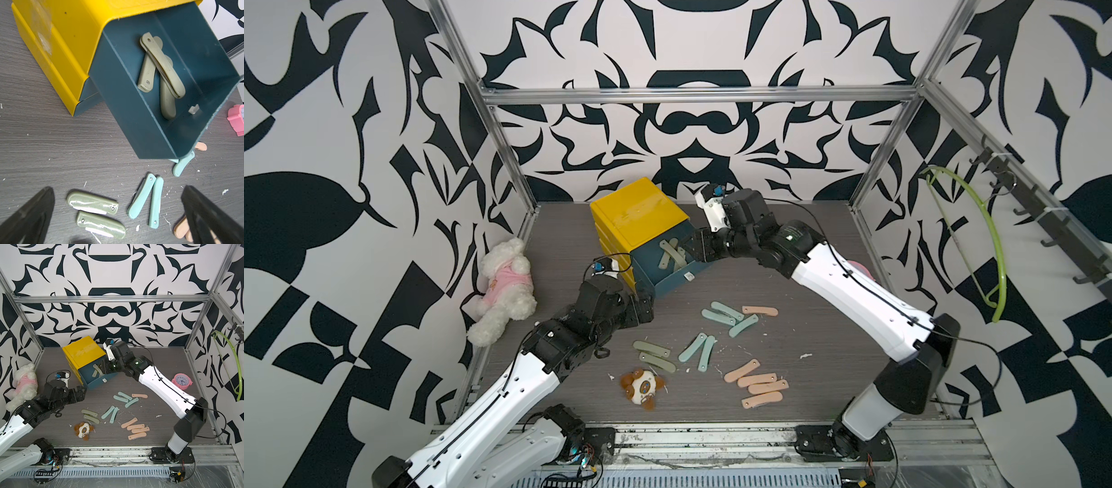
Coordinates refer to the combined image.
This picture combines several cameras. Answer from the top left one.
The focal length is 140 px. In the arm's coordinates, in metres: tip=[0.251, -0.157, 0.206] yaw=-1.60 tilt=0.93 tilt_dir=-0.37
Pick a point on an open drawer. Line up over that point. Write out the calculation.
Open drawer: pixel (120, 110)
Spot straight below the gripper: (75, 184)
Error right in the image ≈ 0.013 m
Error up in the image ≈ 0.070 m
Image right, in the arm's axes = (cos(yaw), sin(yaw)) = (cos(-1.60), sin(-1.60)) = (-0.029, -1.000)
Image up, in the arm's axes = (-sin(yaw), cos(yaw)) = (1.000, -0.029)
Move = error right × image right + error up × image up = 0.013 × (-0.029, -1.000) + 0.070 × (1.000, -0.029) = (0.070, -0.015) m
Target = tip + move = (0.251, -0.157) + (0.070, -0.015) = (0.321, -0.172) m
Distance to move = √(0.070² + (-0.015)²) = 0.072 m
Lined up before the move (within 0.02 m)? 0.072 ≥ 0.02, so no
